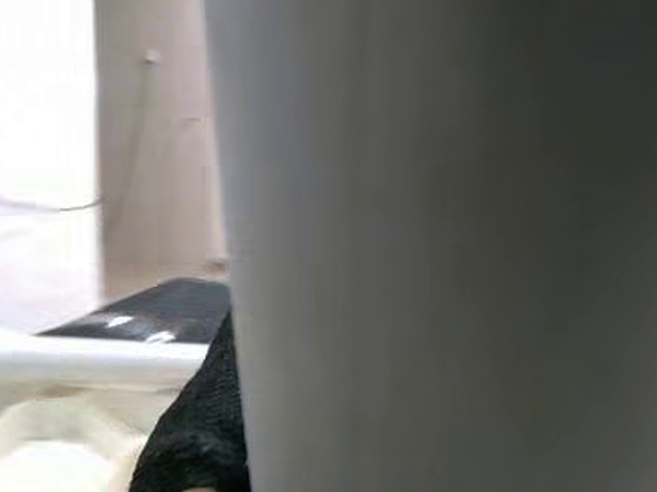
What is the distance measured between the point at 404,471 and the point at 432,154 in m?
0.031

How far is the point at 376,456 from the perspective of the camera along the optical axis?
0.061 metres

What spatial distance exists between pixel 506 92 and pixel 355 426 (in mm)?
35

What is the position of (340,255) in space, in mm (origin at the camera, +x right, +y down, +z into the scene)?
(1, 1, 55)

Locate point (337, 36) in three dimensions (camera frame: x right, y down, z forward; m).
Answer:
(0.001, -0.018, 0.053)

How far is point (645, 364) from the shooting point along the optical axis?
0.056m

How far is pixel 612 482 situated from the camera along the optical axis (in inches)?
2.35

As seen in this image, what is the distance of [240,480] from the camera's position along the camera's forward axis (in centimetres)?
6.5

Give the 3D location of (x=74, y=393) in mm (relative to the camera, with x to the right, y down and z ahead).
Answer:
(-180, 105, 442)

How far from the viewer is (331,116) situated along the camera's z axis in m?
0.055

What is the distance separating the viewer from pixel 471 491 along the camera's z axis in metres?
0.061

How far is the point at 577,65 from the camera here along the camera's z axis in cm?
5.0

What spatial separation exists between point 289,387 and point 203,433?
0.018m

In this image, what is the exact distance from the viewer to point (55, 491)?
38.6 centimetres

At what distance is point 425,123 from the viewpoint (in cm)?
5.3

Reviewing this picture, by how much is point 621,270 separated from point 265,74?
0.037m

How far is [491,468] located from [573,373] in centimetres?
1.3
